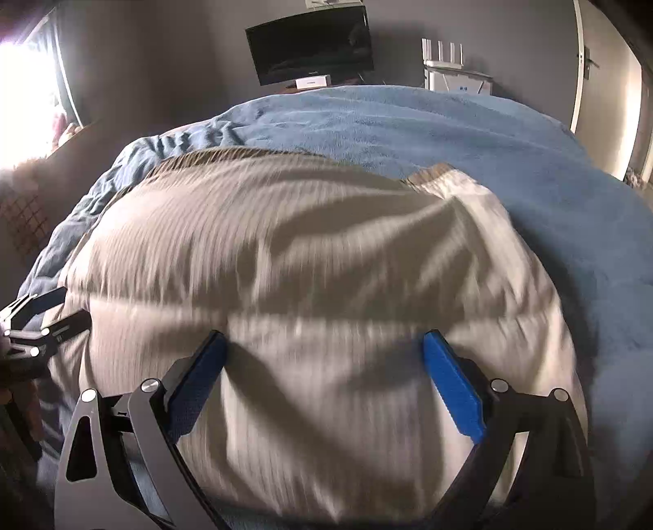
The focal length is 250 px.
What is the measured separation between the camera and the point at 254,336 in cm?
10.5

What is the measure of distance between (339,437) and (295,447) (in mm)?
18

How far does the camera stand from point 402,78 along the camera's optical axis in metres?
1.12

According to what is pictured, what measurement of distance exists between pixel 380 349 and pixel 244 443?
0.07 meters

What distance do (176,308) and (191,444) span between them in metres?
0.06

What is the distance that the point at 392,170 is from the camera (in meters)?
0.33

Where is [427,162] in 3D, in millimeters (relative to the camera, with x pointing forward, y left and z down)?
(322, -147, -152)

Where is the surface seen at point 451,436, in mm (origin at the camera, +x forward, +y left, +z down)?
(79, -53, 71)

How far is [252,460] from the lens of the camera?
0.08 meters

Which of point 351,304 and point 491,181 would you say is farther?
point 491,181

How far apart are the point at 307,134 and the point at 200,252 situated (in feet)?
1.33

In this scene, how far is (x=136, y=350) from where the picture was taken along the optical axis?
0.09 m

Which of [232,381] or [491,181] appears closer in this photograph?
[232,381]

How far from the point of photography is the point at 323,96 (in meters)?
0.48

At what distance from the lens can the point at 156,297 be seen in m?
0.10

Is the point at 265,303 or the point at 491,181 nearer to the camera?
the point at 265,303

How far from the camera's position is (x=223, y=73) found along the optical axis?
125.0 centimetres

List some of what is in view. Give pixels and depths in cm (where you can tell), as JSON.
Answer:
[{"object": "blue blanket", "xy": [449, 135], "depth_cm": 30.6}, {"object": "bright window", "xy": [25, 102]}]
